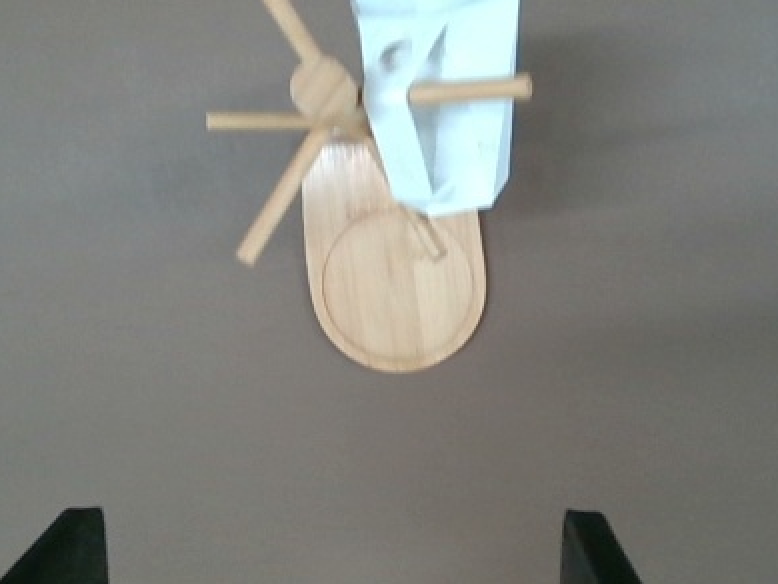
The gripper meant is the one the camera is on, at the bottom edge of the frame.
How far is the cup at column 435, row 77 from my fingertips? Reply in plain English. Distance is 22.9 centimetres.
